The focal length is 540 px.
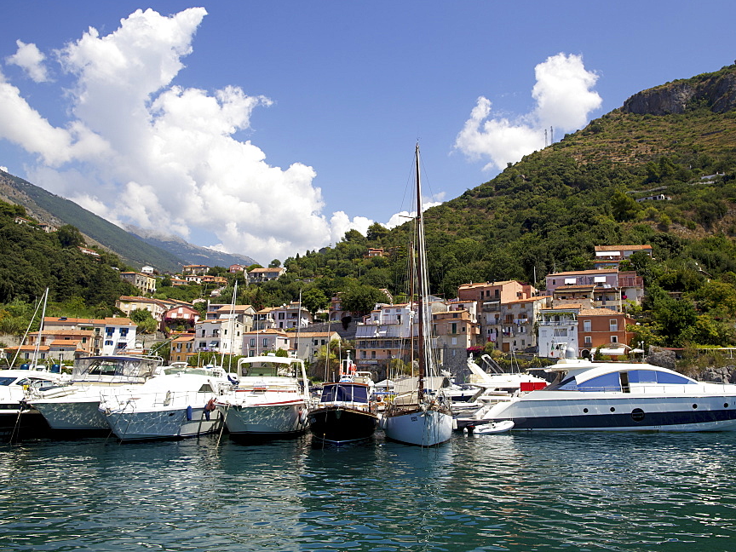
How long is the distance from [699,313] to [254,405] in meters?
51.0

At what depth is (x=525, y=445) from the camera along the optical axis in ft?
79.2

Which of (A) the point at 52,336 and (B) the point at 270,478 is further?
(A) the point at 52,336

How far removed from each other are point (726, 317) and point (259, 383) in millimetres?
51171

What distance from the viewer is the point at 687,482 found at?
16495 mm

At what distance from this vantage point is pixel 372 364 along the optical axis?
66.9m

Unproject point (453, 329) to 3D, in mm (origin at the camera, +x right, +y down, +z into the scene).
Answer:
(10199, 6356, 63654)

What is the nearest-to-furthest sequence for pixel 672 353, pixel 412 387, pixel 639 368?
pixel 639 368 → pixel 412 387 → pixel 672 353

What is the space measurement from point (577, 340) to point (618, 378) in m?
30.2

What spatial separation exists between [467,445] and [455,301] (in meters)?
48.8

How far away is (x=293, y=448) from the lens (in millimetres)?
22596

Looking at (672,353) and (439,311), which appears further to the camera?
(439,311)

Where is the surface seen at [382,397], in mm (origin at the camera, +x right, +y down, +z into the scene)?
(1042, 8884, 39245)

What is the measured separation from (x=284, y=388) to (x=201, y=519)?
13674 mm

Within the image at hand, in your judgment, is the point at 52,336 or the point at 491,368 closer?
the point at 491,368

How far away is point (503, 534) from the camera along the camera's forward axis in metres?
11.4

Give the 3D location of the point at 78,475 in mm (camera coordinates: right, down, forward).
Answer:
(-8947, 6192, 16829)

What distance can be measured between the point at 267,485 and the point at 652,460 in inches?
572

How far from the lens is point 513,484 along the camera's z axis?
16164 mm

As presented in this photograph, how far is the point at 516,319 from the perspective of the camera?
6325 cm

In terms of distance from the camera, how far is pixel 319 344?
237 feet

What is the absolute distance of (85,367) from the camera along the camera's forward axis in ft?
93.5

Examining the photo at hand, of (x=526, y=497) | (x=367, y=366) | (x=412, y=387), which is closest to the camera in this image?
(x=526, y=497)
